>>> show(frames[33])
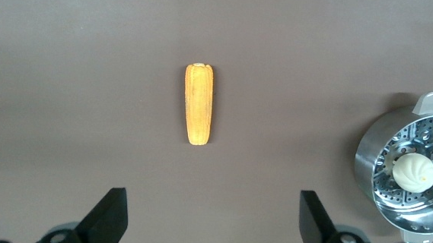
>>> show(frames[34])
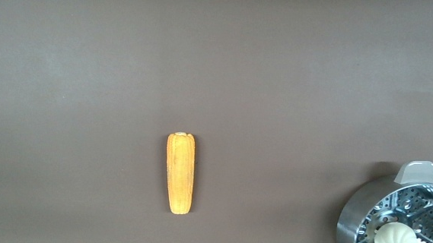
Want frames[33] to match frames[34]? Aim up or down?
Up

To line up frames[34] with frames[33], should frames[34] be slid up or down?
Up

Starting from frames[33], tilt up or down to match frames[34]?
Up

